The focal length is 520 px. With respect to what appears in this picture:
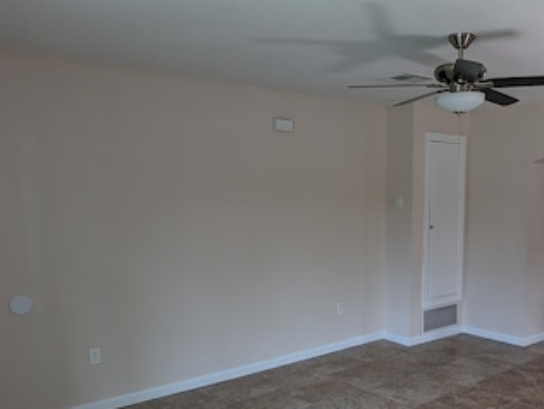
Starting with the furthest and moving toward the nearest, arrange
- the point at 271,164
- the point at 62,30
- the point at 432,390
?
the point at 271,164 → the point at 432,390 → the point at 62,30

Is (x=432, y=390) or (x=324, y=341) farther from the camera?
(x=324, y=341)

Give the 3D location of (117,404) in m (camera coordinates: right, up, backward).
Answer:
(-1.12, -1.50, -3.98)

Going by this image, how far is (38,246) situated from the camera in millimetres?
3734

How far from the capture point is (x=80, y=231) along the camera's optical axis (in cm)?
387

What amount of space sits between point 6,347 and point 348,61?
2913 mm

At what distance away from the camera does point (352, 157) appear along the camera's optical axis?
5.19m

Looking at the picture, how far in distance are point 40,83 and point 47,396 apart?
208 centimetres

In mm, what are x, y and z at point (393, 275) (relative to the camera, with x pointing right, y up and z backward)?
(1287, -760, -5355)

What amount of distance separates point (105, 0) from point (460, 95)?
1.86 metres

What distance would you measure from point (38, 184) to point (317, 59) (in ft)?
6.56

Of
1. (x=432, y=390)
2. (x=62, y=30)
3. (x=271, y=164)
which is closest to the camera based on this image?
(x=62, y=30)

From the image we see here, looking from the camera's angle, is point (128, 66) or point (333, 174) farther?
point (333, 174)

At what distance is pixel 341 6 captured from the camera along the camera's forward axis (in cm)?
260

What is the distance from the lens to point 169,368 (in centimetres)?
421

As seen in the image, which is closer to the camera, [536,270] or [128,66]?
[128,66]

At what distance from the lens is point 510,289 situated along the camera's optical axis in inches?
200

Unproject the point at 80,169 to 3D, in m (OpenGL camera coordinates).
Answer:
(-1.27, 0.21, -3.87)

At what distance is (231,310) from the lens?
4.48 m

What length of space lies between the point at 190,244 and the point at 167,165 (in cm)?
63

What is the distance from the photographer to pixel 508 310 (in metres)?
5.10

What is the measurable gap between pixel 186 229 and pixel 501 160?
126 inches

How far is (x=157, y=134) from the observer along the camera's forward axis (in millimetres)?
4151
